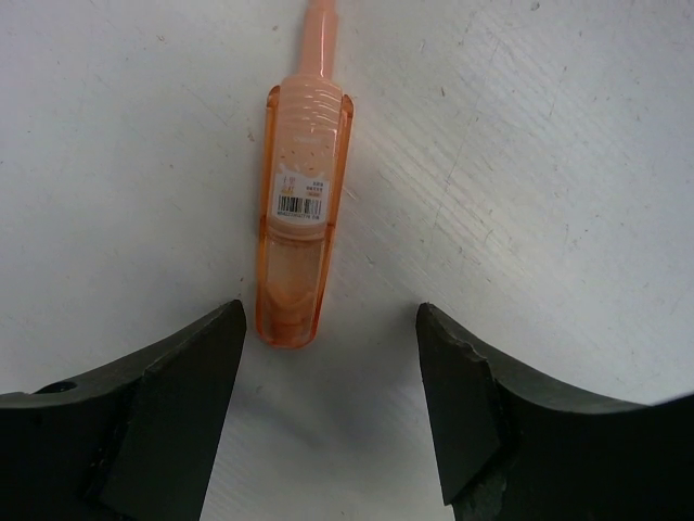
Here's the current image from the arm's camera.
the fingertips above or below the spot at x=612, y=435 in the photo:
above
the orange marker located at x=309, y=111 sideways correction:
0.5 cm to the left
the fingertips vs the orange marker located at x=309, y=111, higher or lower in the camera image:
lower
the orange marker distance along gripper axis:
3.5 cm
